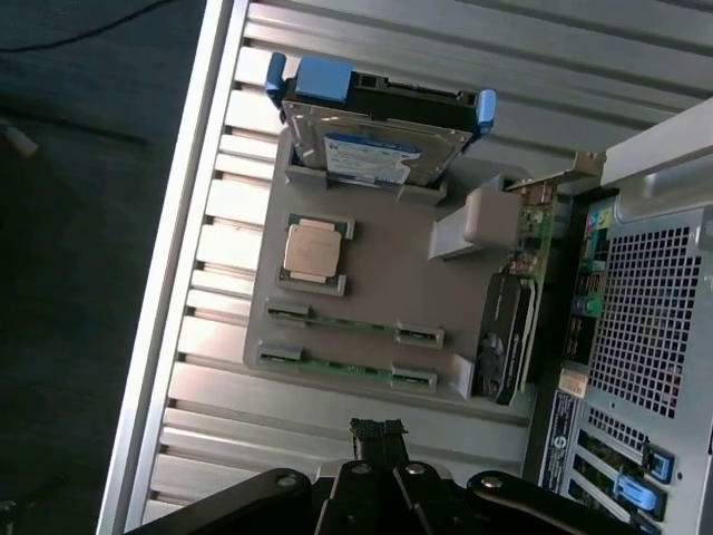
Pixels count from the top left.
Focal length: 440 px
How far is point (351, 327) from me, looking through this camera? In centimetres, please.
36.5 cm
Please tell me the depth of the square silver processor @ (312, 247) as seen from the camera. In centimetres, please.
35.7 cm
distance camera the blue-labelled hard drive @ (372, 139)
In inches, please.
10.1 in
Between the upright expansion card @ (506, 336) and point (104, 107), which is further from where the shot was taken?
point (104, 107)
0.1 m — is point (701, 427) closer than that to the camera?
no
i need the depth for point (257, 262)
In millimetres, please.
371 mm
